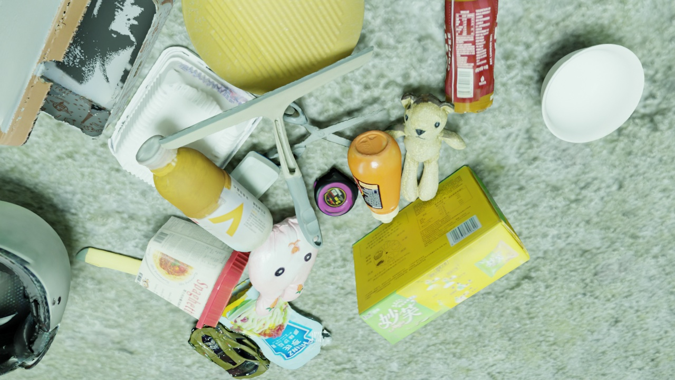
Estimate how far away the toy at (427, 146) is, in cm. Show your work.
Edges: (425, 94), (425, 201)
Actual size ≈ 13.6 cm
Apparent size = 201 - 94 = 107 px
Focal length ≈ 480 px
Distance from the camera = focal length * actual size / apparent size = 480 * 13.6 / 107 = 61.0 cm
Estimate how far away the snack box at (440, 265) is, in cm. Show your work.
Edges: (358, 311), (503, 213)
Actual size ≈ 23.1 cm
Apparent size = sqrt((503 - 358)^2 + (311 - 213)^2) = 175 px
Distance from the camera = focal length * actual size / apparent size = 480 * 23.1 / 175 = 63.4 cm
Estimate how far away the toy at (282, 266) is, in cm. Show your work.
Edges: (293, 216), (259, 315)
Actual size ≈ 14.7 cm
Apparent size = sqrt((293 - 259)^2 + (315 - 216)^2) = 105 px
Distance from the camera = focal length * actual size / apparent size = 480 * 14.7 / 105 = 67.2 cm
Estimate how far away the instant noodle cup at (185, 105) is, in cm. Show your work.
Edges: (202, 60), (127, 172)
Actual size ≈ 16.3 cm
Apparent size = sqrt((202 - 127)^2 + (172 - 60)^2) = 135 px
Distance from the camera = focal length * actual size / apparent size = 480 * 16.3 / 135 = 58.0 cm
